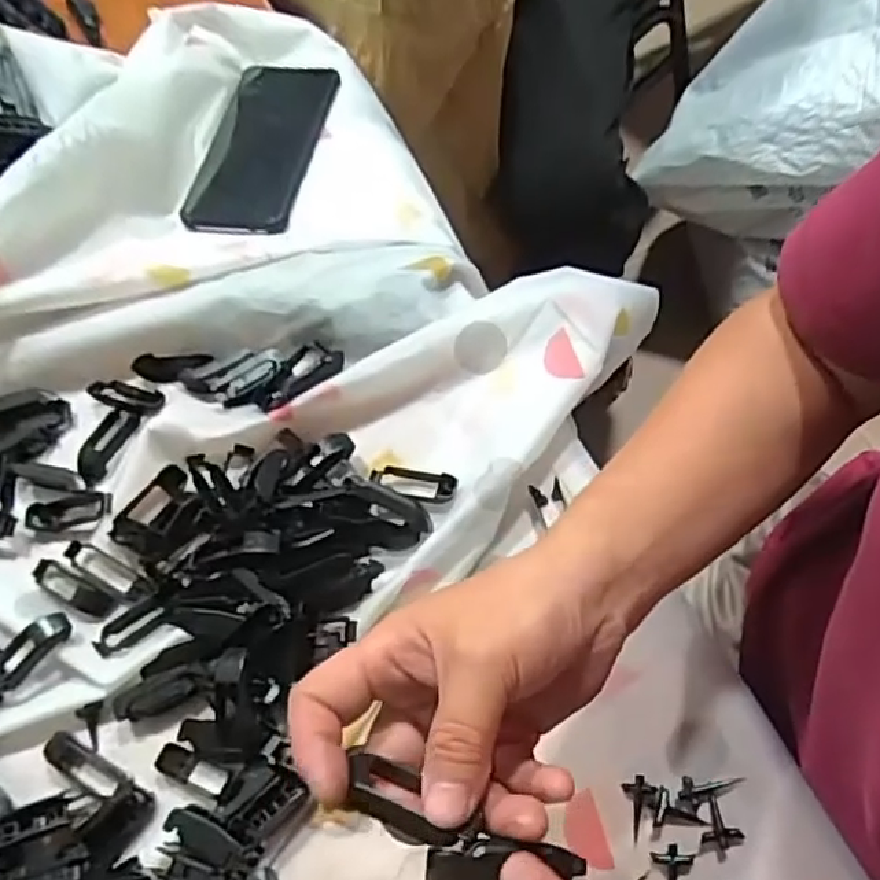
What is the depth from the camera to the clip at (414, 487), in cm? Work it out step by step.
Edges: (370, 479), (457, 490)
Actual span parallel to the image plane ≈ 5.2 cm
Span in pixels = sqrt((457 - 370)^2 + (490 - 479)^2) = 88 px
Focal length ≈ 790 px
Depth = focal length * actual span / span in pixels = 790 * 5.2 / 88 = 46.7 cm
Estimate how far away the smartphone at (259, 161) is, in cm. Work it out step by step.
Edges: (290, 67), (228, 233)
Actual span parallel to the image plane ≈ 12.8 cm
Span in pixels = sqrt((290 - 228)^2 + (233 - 67)^2) = 177 px
Depth = focal length * actual span / span in pixels = 790 * 12.8 / 177 = 57.1 cm
